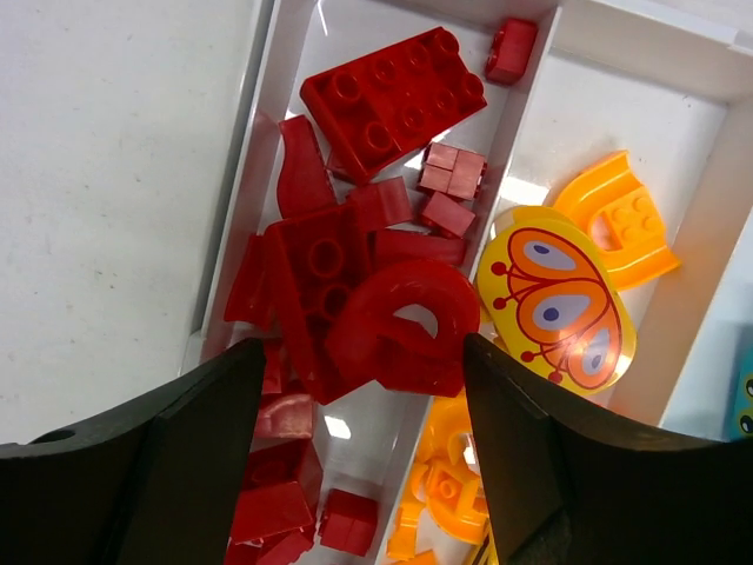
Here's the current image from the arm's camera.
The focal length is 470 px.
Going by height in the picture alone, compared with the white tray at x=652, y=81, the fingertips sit lower.
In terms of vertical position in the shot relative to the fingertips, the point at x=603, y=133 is further up.
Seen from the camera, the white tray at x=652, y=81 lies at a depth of 17 cm.
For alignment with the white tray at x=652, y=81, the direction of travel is right.
